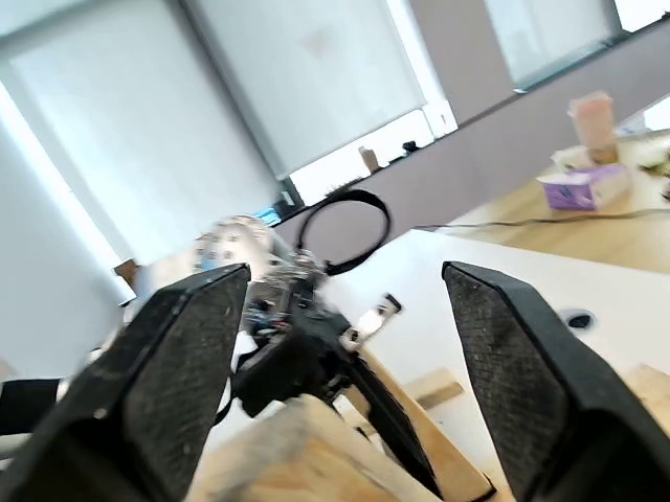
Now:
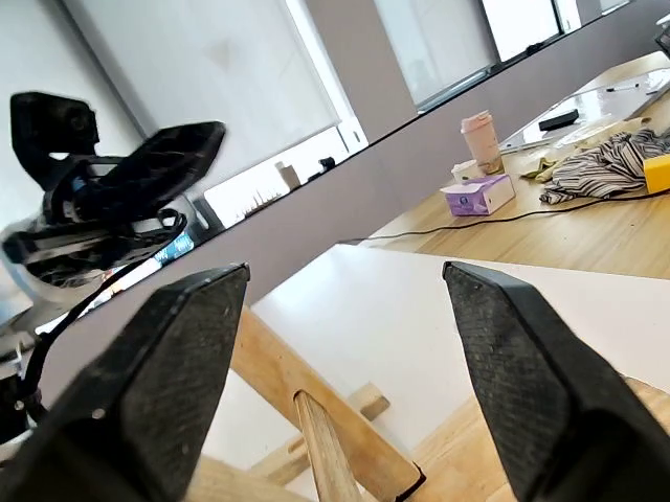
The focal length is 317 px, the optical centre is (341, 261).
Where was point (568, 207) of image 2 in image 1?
out of view
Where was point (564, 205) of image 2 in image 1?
out of view
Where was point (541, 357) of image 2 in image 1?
on the gripper
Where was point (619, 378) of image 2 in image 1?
on the gripper
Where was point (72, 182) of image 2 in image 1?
moved
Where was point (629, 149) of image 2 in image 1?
out of view
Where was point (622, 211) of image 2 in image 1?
out of view
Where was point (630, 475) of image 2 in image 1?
on the gripper
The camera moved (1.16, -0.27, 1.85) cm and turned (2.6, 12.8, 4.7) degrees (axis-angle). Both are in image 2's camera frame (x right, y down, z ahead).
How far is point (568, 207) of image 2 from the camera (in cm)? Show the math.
Match in image 1: out of view, so can't triangulate
Depth by eye ≈ 60.7 cm
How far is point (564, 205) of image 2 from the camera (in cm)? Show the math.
Match in image 1: out of view, so can't triangulate
Depth by eye ≈ 62.5 cm
